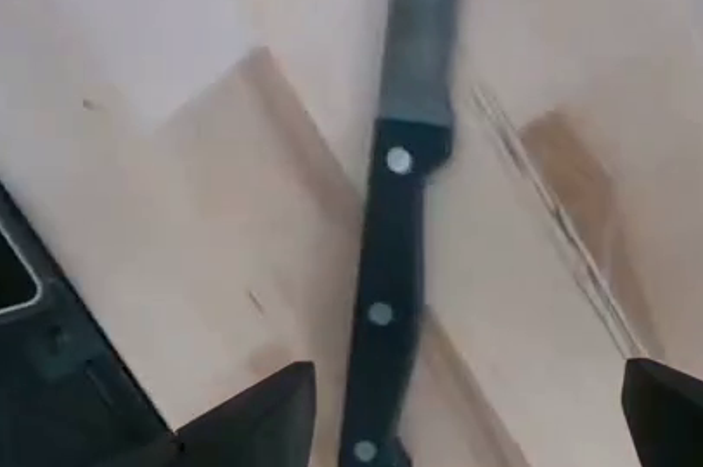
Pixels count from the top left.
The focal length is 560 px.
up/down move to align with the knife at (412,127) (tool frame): 0.043 meters up
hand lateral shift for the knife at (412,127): 0.014 meters left
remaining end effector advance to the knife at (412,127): 0.049 meters
